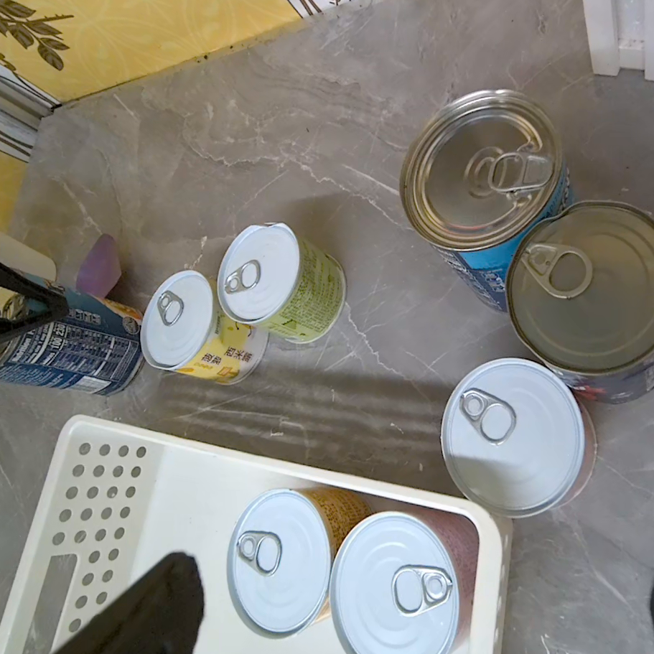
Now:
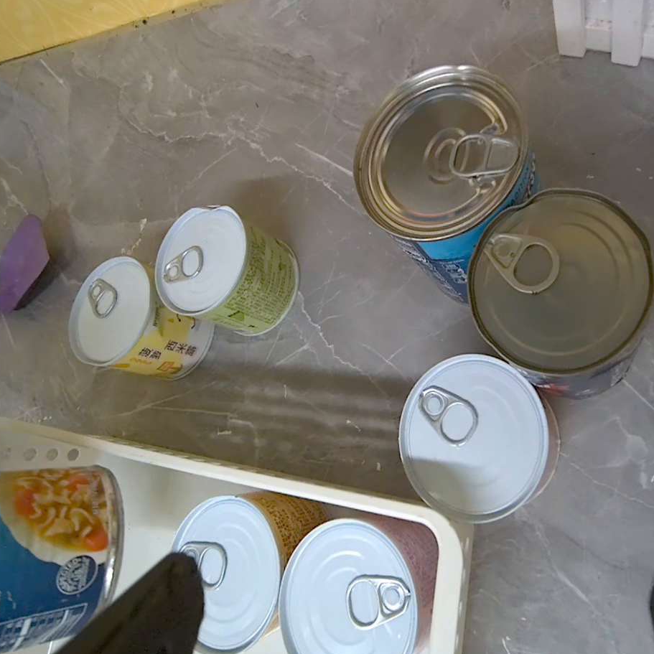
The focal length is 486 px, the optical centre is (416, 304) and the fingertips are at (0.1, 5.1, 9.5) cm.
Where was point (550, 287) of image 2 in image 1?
[583, 292]
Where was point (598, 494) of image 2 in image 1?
[635, 497]
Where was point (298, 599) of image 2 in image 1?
[347, 586]
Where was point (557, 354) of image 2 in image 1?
[591, 355]
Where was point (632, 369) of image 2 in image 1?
out of view
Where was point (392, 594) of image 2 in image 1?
[435, 584]
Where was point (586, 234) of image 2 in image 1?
[618, 242]
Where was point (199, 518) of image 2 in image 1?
[256, 510]
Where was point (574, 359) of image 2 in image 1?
[608, 359]
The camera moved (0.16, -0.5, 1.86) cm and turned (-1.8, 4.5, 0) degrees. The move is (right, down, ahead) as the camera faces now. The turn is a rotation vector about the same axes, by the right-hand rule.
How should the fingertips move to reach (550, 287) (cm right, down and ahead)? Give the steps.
Match in image 1: (583, 292)
Lens distortion: small
Corrected for the turn = (583, 292) rotated by (1.8, -4.5, 0) degrees = (542, 277)
Parallax in y = 277 - 287 = -10 px
Pixels from centre = 277 - 304 = -27 px
Depth = (focal length * move down - pixels from centre * move ahead) / parallax = (486 * (-0.5) - (-27) * 1.86) / (-10) = (-243 - (-50.22)) / (-10) = -192.78 / (-10) = 19.3 cm
Right of the camera = (x - centre x) * depth / focal length = (550 - 416) * 19.3 / 486 = 5.3 cm
Down from the camera = (y - centre y) * depth / focal length = (287 - 304) * 19.3 / 486 = -0.7 cm
From the fingertips = (right, down, depth) - fingertips = (5.3, -0.7, 19.3) - (0.1, 5.1, 9.5) = (5.2, -5.8, 9.8) cm
Between the fingers? no
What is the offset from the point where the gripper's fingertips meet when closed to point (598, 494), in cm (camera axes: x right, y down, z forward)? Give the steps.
Match in image 1: (635, 497)
Lens distortion: small
Corrected for the turn = (635, 497) rotated by (1.8, -4.5, 0) degrees = (588, 474)
Parallax in y = 474 - 494 = -20 px
Pixels from centre = 474 - 304 = 170 px
Depth = (focal length * move down - pixels from centre * move ahead) / parallax = (486 * (-0.5) - 170 * 1.86) / (-20) = (-243 - 316.2) / (-20) = -559.2 / (-20) = 28.0 cm
Right of the camera ≈ 10.4 cm
Down from the camera ≈ 10.1 cm
From the fingertips = (right, down, depth) - fingertips = (10.4, 10.1, 28.0) - (0.1, 5.1, 9.5) = (10.3, 5.0, 18.5) cm
Between the fingers? no
